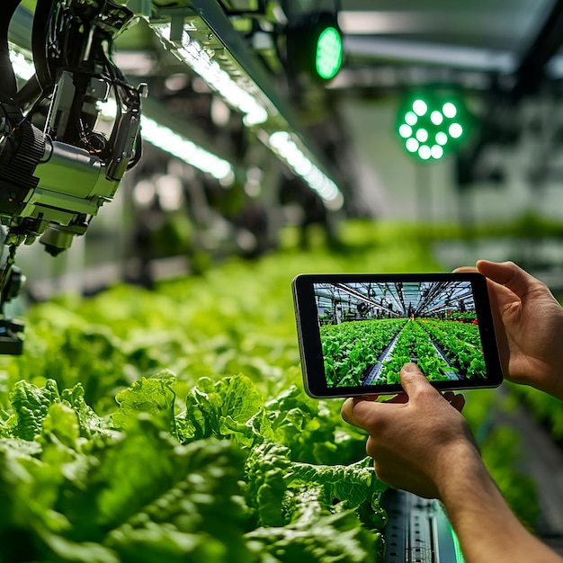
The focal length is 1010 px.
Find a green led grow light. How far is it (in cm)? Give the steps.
Position in the image: (432, 124)
Opposite edges: (400, 138), (466, 108)
Apparent size = √((466 − 400)² + (138 − 108)²) = 72 px
Actual size ≈ 20.0 cm
Distance = focal length × actual size / apparent size = 1010 × 20.0 / 72 = 280.6 cm
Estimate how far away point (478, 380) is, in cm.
172.6
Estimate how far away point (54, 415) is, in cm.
152.4
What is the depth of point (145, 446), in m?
1.383
